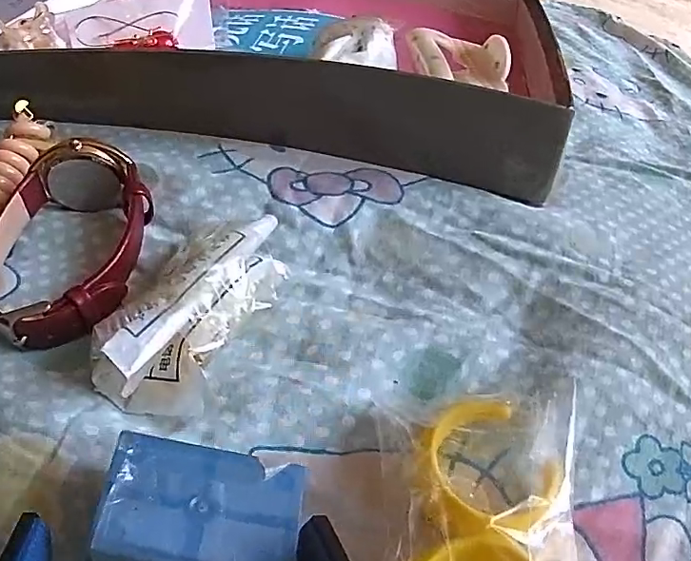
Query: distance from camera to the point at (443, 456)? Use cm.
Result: I'd estimate 14.0cm.
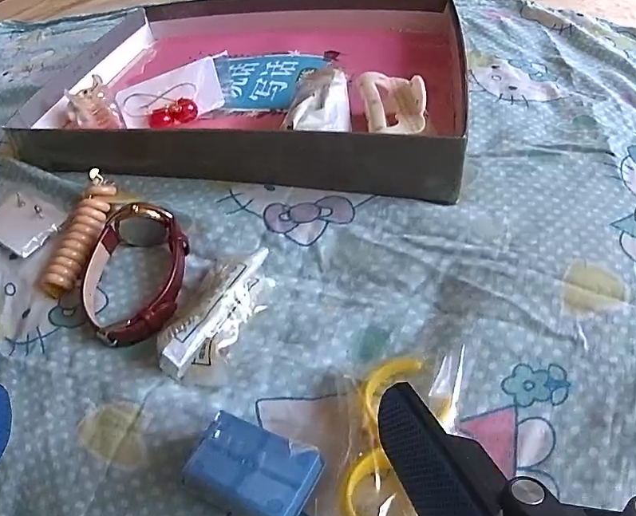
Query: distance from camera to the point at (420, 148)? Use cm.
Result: I'd estimate 23.2cm.
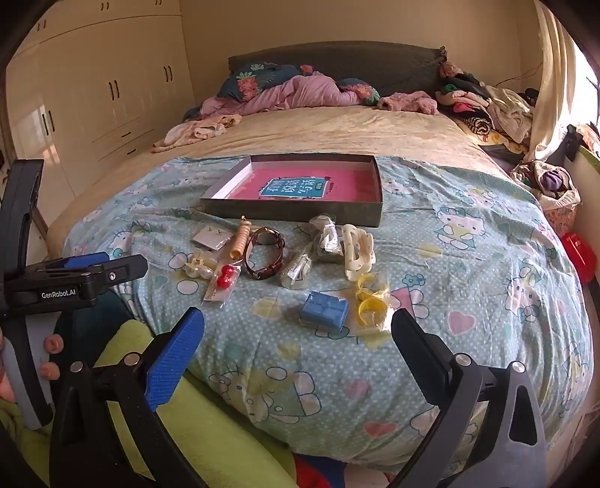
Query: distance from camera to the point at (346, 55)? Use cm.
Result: I'd estimate 149.6cm.
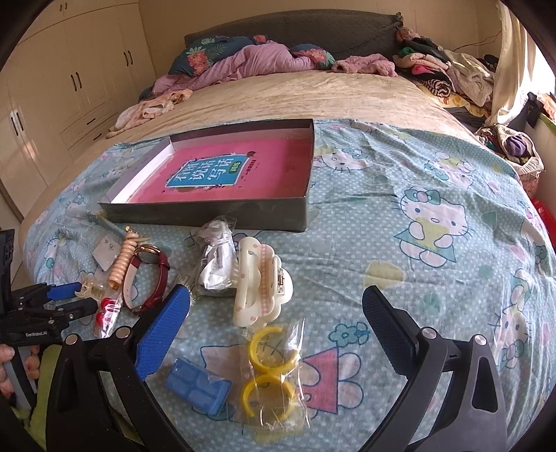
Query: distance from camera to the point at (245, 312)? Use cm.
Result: I'd estimate 14.4cm.
